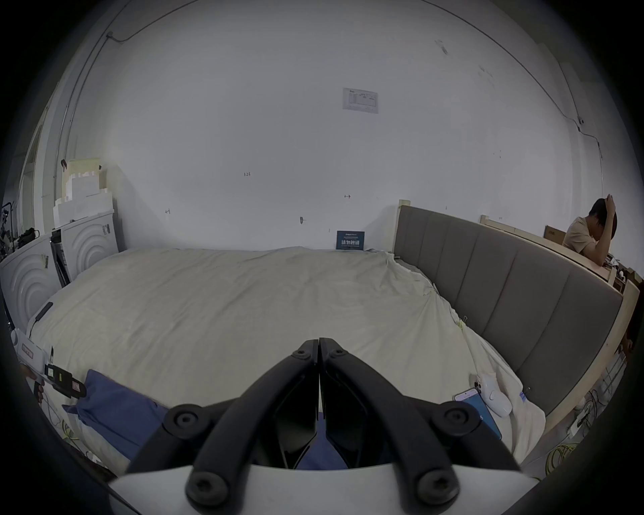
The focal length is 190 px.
How far are pixel [340, 230] and pixel [461, 140] from each other? Measure in cm. Answer: Approximately 117 cm.
How far are pixel [210, 393] and pixel [259, 259] from each other? Measure in cm. Answer: Approximately 72 cm.
How far are pixel [437, 149] and pixel [455, 157] from each other? Measure in cm. Answer: Approximately 17 cm.
